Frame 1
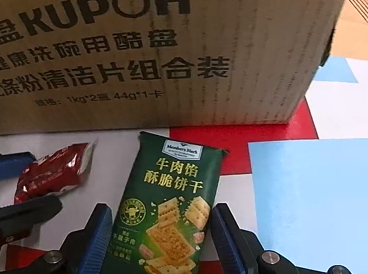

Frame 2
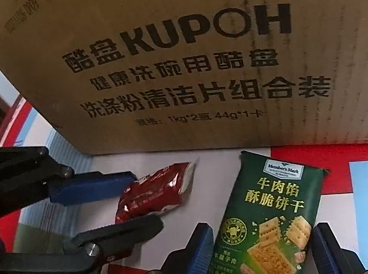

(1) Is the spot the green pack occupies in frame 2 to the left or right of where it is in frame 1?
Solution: right
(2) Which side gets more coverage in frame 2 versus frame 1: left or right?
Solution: left
